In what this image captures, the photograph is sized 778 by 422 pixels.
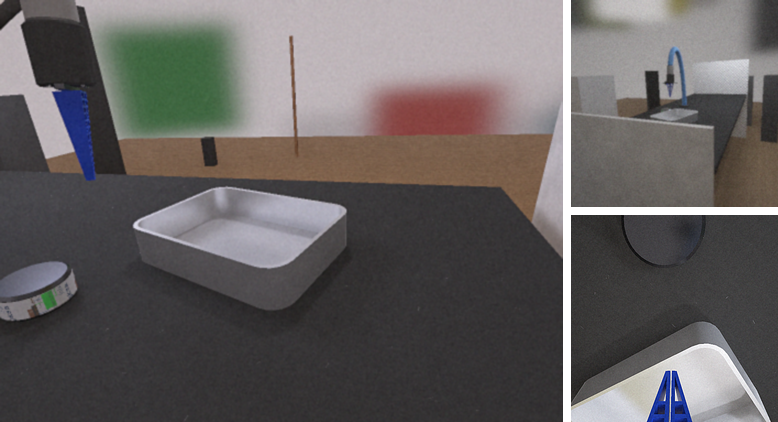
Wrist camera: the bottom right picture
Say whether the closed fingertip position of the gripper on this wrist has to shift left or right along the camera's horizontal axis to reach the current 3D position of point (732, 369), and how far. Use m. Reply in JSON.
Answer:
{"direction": "right", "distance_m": 0.076}

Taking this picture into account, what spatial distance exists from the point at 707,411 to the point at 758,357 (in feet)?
0.482

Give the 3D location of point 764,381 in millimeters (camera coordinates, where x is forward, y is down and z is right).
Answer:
(304, 107, 154)

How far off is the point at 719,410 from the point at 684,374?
0.111m

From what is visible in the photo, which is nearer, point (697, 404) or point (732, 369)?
point (732, 369)

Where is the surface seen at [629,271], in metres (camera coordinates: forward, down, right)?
(0.233, -0.062, -0.059)

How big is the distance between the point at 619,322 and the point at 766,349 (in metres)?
0.227

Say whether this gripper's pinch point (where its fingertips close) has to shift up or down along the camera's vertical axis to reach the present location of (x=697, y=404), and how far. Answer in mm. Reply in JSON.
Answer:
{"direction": "down", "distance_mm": 122}

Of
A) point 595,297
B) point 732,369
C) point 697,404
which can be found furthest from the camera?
point 697,404

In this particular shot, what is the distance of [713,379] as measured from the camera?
11.96 inches

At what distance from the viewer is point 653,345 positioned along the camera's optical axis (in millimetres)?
279

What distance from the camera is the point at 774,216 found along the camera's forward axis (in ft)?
0.646

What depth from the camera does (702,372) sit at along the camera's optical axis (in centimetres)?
29.8

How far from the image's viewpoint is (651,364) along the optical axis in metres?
0.234

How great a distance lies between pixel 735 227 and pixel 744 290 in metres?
0.077

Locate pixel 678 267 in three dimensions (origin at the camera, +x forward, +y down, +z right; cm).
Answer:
(22.8, -6.5, 0.5)

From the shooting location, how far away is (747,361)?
28.7cm

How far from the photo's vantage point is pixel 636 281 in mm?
239

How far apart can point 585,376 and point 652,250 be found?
25.9 centimetres

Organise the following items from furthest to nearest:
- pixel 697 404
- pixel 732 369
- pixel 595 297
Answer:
pixel 697 404 → pixel 595 297 → pixel 732 369

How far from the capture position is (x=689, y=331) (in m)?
0.246

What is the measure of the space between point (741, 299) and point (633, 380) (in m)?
0.224

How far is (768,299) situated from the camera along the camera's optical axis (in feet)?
0.785

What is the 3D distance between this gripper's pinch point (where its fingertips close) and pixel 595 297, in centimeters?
18.4
